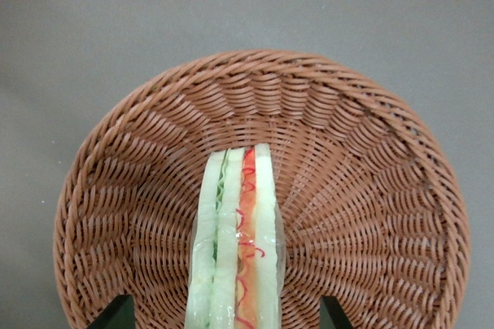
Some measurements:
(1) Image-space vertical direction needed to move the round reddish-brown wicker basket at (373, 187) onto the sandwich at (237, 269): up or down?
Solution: Down.
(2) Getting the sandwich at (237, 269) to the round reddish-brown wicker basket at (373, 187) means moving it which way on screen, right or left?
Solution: Right.
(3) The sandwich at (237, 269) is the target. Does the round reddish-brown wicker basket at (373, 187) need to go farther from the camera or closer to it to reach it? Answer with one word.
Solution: Closer.
